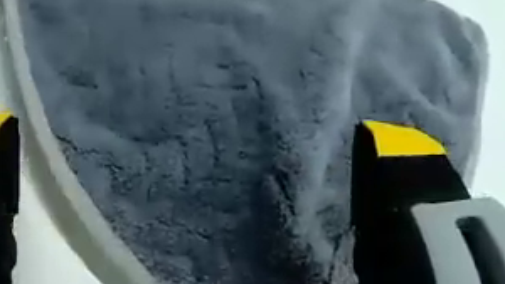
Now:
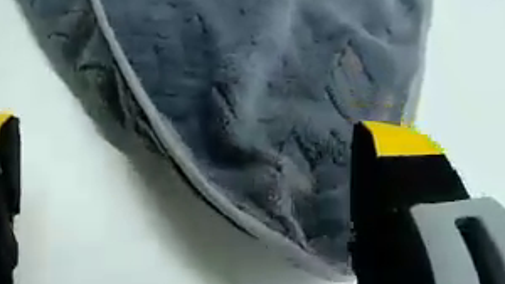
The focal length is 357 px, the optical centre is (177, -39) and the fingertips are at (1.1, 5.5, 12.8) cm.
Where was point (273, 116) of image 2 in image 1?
[329, 206]
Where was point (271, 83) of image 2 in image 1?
[331, 166]
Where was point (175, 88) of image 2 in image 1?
[227, 171]
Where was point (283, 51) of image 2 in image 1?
[344, 126]
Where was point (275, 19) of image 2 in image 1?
[335, 85]
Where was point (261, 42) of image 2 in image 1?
[324, 117]
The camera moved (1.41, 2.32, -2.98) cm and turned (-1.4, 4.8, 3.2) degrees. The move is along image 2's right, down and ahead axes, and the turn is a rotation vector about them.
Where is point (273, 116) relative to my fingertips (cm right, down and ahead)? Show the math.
Match in image 1: (329, 206)
Lens distortion: too large to triangulate
Depth by eye ≈ 14.9 cm
Right of the camera ≈ 4.4 cm
Down from the camera ≈ 7.2 cm
Offset = (right, down, depth) - fingertips = (4.4, 7.2, 14.9) - (1.1, 5.5, 12.8) = (3.3, 1.7, 2.1) cm
Between the fingers? no
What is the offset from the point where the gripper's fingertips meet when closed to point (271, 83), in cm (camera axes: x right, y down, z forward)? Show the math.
Match in image 1: (331, 166)
Lens distortion: too large to triangulate
Depth by eye ≈ 16.6 cm
Right of the camera ≈ 4.7 cm
Down from the camera ≈ 6.1 cm
Offset = (right, down, depth) - fingertips = (4.7, 6.1, 16.6) - (1.1, 5.5, 12.8) = (3.6, 0.6, 3.8) cm
Between the fingers? no
